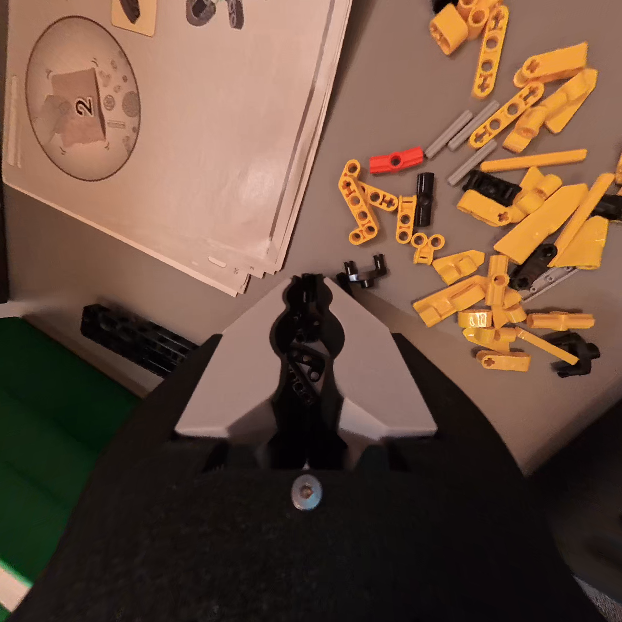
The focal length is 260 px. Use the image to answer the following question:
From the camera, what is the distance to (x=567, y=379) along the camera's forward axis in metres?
0.135

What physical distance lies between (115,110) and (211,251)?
3.84 inches

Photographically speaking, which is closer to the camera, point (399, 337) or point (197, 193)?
point (399, 337)

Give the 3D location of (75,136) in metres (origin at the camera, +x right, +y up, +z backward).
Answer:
(-0.148, 0.110, -0.164)

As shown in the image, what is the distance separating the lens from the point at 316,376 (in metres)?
0.164

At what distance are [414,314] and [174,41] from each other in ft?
0.632

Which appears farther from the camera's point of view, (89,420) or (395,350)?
(89,420)

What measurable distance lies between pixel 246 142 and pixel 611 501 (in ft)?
0.832

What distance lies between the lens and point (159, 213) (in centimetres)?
16.3

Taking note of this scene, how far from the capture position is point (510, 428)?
0.486ft

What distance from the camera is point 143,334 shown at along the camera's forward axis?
171mm

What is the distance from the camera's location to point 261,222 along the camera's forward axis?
5.91 inches

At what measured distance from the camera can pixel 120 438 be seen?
6.2cm

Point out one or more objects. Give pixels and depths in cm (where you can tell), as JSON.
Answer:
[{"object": "black beam", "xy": [134, 336], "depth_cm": 17.4}, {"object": "grey table", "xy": [235, 313]}, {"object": "red connector", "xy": [395, 161], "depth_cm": 13.0}]

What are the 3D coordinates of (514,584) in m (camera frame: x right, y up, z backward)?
(0.031, -0.041, -0.040)

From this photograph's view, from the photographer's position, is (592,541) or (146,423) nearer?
(146,423)

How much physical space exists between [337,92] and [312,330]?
0.123m

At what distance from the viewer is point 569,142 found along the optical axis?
11.4 centimetres
